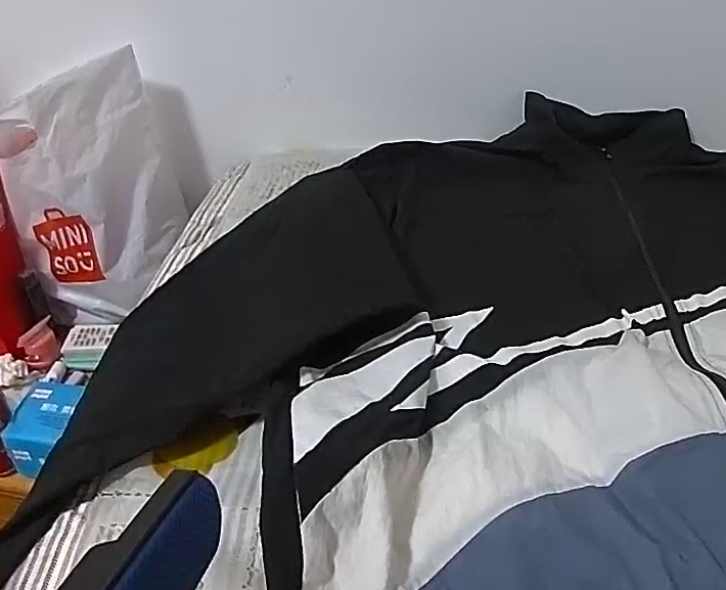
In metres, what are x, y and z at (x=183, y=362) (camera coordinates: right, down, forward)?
(-0.123, 0.045, 0.415)

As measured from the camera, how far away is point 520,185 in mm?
629

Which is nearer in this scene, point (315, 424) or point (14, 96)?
point (315, 424)

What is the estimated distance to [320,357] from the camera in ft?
1.373

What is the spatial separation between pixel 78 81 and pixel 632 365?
639 millimetres

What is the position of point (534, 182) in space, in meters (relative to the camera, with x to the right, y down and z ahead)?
(0.177, -0.119, 0.636)

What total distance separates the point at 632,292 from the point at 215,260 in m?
0.340

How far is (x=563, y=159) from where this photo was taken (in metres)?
0.668

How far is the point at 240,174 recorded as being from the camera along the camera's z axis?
735mm

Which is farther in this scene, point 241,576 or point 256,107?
point 256,107

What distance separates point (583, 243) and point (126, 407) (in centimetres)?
40.3

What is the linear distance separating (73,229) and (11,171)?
0.109 meters

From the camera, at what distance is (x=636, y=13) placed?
2.053 ft

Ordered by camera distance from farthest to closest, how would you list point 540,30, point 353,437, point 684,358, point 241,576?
point 540,30 > point 684,358 > point 353,437 > point 241,576

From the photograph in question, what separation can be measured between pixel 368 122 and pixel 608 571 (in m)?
0.598

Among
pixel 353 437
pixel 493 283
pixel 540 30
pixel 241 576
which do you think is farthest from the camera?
pixel 540 30

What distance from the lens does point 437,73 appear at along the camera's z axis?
0.704 metres

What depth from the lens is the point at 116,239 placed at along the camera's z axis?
0.733m

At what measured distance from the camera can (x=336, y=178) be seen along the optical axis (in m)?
0.582

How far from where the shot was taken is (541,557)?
0.288 m

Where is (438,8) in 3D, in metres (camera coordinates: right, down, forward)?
(0.075, -0.325, 0.661)

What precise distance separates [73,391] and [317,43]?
472 millimetres

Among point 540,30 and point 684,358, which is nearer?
point 684,358
